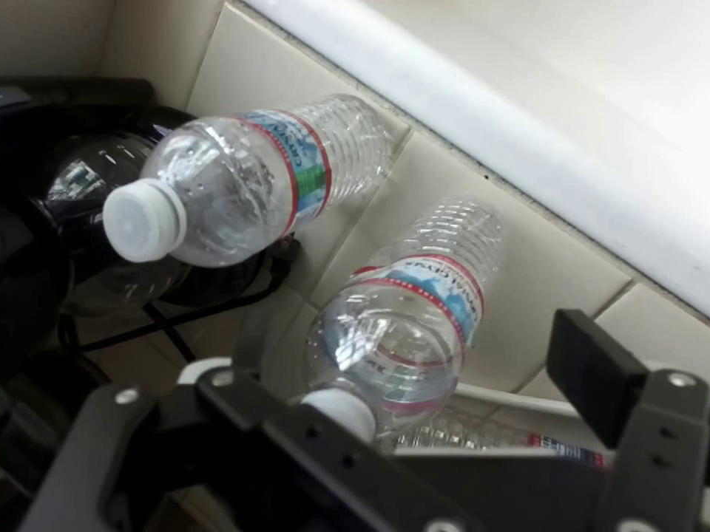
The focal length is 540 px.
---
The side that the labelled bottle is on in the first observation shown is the left.
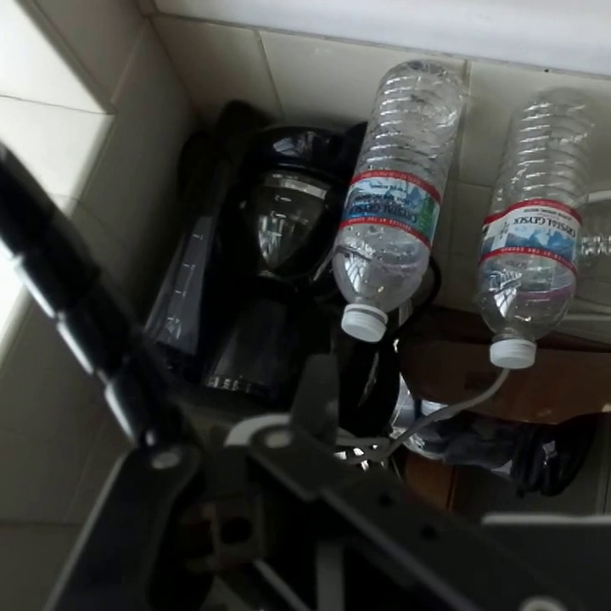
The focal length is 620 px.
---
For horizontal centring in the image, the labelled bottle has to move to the left.
